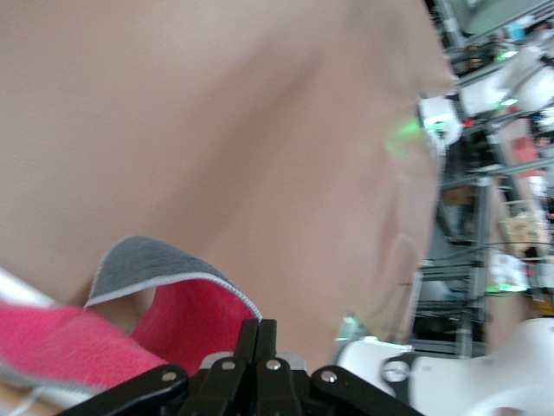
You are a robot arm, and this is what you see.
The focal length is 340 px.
<question>Report the depth value at pixel (x=51, y=330). I need it in mm. Roughly is fine. Digits only.</question>
<answer>291</answer>
<question>Give me the range from the camera to pixel (x=371, y=250). I need it in mm. Roughly is fine. Digits only.</question>
<answer>838</answer>
<question>If I drew a straight line from pixel (x=500, y=262) to pixel (x=299, y=160), how long would it be in mm? Roughly is fine. Digits only.</question>
<answer>1462</answer>
<question>what is distance of pixel (x=299, y=160) to the camera
I need it in mm. Roughly is fine. Digits only.</question>
<answer>692</answer>
